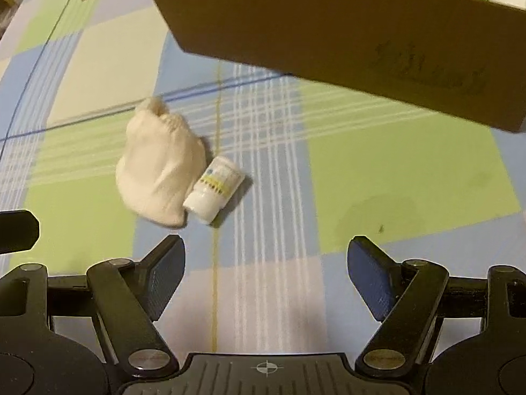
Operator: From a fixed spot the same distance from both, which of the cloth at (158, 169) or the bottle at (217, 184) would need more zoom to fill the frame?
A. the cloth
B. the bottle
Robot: B
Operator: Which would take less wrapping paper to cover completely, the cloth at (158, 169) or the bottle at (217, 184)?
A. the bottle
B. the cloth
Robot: A
